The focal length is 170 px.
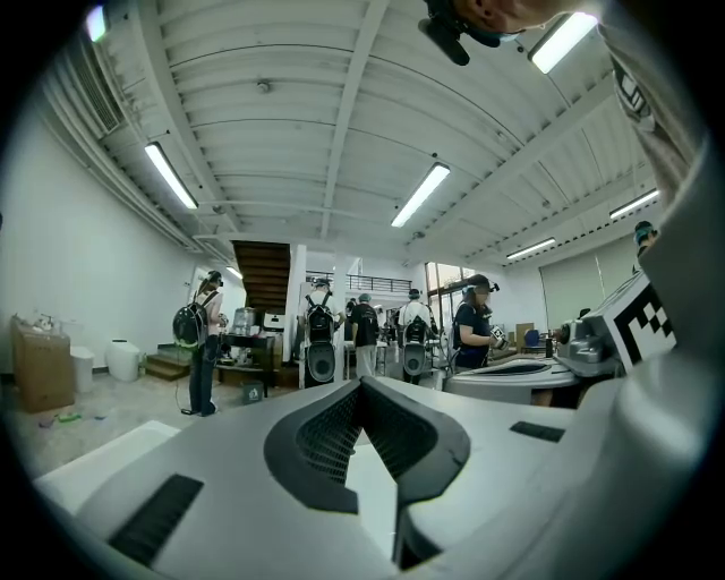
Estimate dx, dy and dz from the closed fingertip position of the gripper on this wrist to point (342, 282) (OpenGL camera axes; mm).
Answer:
(-366, 202, -2927)

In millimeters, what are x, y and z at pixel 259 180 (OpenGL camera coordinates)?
(-1337, 1440, -1806)

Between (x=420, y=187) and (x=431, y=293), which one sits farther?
(x=431, y=293)

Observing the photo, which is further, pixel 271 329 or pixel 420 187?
pixel 271 329

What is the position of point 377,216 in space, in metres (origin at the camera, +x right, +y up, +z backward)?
(0.249, 1.223, -2.682)

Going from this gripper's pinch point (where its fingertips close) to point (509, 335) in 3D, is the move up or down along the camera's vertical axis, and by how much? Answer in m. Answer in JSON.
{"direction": "down", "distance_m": 1.313}

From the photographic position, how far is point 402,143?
1389 millimetres

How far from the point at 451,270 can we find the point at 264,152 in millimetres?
5432

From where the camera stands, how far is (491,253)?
3.43 metres

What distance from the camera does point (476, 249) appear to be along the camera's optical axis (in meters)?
3.62

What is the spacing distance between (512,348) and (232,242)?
767.2 centimetres

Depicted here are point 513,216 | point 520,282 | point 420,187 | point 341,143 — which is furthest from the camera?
point 520,282

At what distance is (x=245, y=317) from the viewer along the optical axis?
127.32 inches

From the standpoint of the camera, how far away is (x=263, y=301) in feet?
13.78

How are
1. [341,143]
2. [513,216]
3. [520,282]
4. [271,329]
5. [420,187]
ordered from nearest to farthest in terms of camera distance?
1. [341,143]
2. [420,187]
3. [513,216]
4. [271,329]
5. [520,282]

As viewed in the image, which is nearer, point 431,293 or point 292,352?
point 292,352

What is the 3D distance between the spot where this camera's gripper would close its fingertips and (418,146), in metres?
2.09

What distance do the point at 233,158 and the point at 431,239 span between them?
10.710ft

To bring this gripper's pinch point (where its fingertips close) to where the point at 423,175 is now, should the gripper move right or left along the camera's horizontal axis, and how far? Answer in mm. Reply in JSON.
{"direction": "right", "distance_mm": 724}

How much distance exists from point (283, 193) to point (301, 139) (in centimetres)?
91.7

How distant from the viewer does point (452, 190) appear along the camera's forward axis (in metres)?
1.97

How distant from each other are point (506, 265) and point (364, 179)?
5.04 metres

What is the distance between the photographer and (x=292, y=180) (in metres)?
1.89

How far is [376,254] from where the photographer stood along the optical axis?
3.39 meters

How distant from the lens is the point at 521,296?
12.775 ft

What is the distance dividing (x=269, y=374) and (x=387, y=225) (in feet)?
10.36

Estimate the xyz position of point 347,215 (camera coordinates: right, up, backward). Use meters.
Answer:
(-0.256, 1.244, -2.683)
